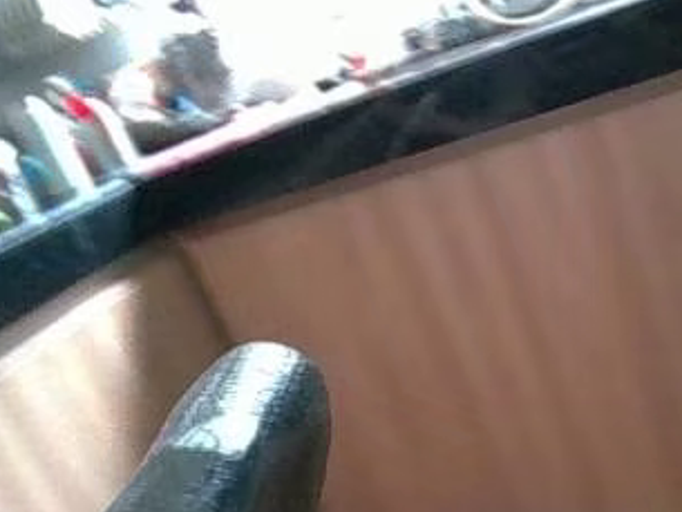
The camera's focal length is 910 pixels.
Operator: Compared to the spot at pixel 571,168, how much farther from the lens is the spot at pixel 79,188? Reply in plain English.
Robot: Roughly 7.6 in farther from the camera.
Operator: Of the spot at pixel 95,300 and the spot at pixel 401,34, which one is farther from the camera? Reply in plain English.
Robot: It's the spot at pixel 401,34.
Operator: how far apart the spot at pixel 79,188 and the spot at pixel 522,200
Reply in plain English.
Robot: Approximately 23.5 in.
